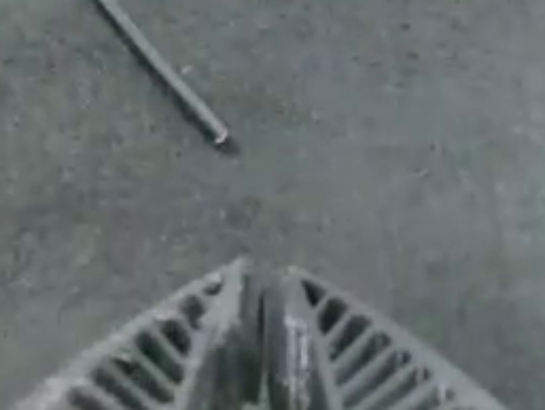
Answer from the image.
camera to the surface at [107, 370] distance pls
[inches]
4.2 in
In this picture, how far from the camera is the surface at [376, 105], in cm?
20.0 cm
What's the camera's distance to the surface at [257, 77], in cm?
20.2 cm
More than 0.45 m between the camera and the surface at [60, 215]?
no
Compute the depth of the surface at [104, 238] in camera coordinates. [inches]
7.4 in
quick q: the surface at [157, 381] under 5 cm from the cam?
no
